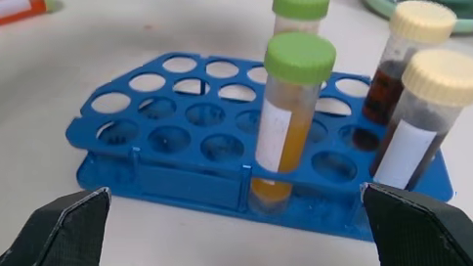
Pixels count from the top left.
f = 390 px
If the green cap at pixel column 299, row 58 were moved slightly leftward in the frame, would it get farther from the cream cap at pixel column 443, row 77 in the image? -> Yes
Reading the photo right to left like a line of Arabic text, do you come to the cream cap at pixel column 443, row 77 after or before the photo's centre? -> Before
